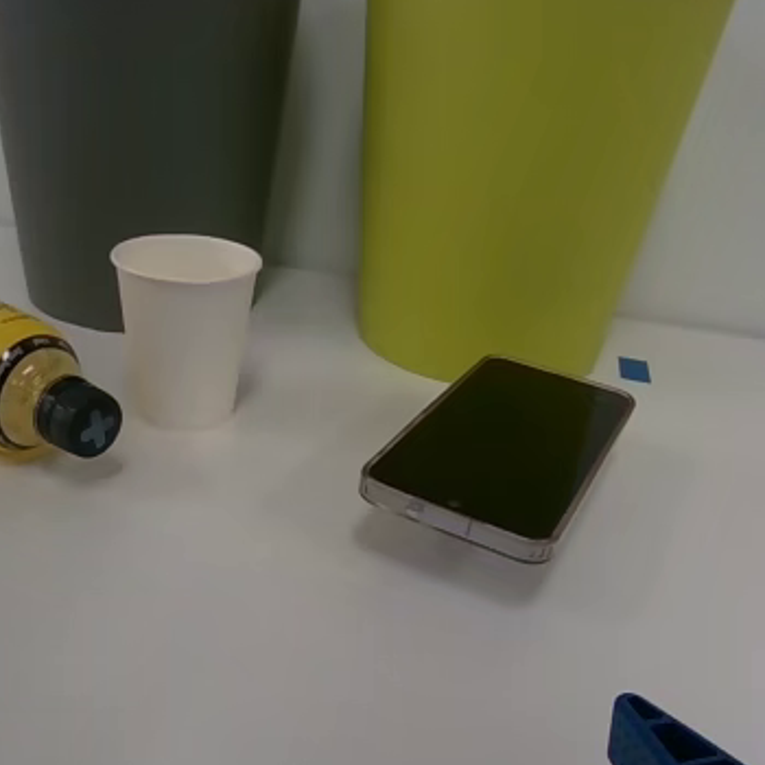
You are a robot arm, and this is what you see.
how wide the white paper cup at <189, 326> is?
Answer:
About 6.0 cm.
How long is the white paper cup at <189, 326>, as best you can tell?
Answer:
About 10.1 cm.
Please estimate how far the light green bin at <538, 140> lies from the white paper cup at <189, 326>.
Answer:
About 20.0 cm.
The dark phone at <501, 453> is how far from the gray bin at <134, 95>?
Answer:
About 27.9 cm.
